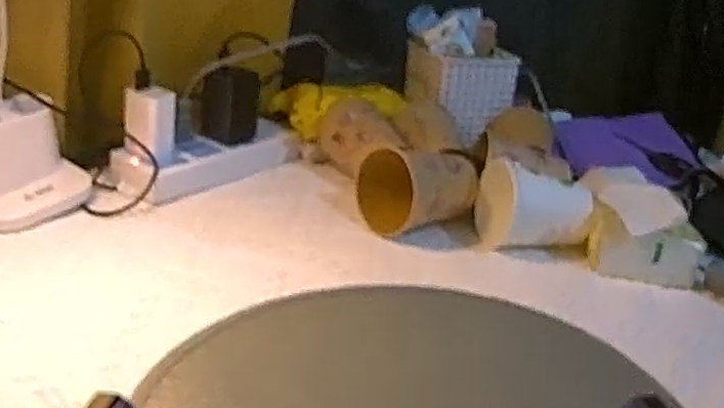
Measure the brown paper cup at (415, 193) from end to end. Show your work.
Physical span ≈ 9.7 cm
Edges: (357, 189), (474, 199)
Apparent span = √((474 − 357)² + (199 − 189)²) = 117 px
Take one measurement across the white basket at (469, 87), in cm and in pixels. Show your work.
Physical span ≈ 11.9 cm
Edges: (405, 88), (514, 101)
Apparent span = √((514 − 405)² + (101 − 88)²) = 110 px
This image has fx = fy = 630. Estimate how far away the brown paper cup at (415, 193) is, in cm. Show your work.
Distance = focal length × physical span ÷ apparent span = 630 × 9.7 ÷ 117 = 52.2 cm
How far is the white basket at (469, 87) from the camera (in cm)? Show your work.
Distance = focal length × physical span ÷ apparent span = 630 × 11.9 ÷ 110 = 68.2 cm
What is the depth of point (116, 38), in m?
0.503
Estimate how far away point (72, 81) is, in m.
0.491
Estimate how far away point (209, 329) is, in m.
0.360
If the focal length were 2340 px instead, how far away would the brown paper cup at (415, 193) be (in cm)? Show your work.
Distance = focal length × physical span ÷ apparent span = 2340 × 9.7 ÷ 117 = 194.0 cm
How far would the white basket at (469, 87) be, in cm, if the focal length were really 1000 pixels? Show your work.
Distance = focal length × physical span ÷ apparent span = 1000 × 11.9 ÷ 110 = 108.2 cm
